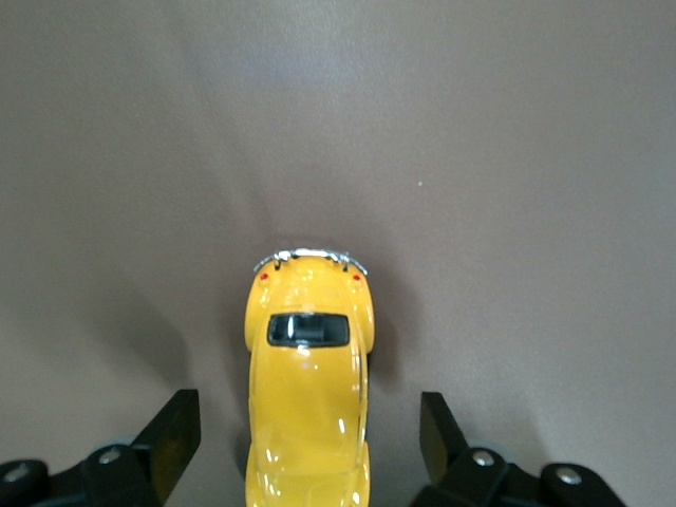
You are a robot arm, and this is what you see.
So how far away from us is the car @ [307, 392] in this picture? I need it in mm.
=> 132 mm.
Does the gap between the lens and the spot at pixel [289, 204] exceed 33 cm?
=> No.
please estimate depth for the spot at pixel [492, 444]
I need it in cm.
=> 17.0 cm.
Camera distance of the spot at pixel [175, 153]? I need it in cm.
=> 15.1 cm.
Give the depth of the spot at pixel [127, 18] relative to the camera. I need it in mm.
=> 145 mm.
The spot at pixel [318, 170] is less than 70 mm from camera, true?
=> No.
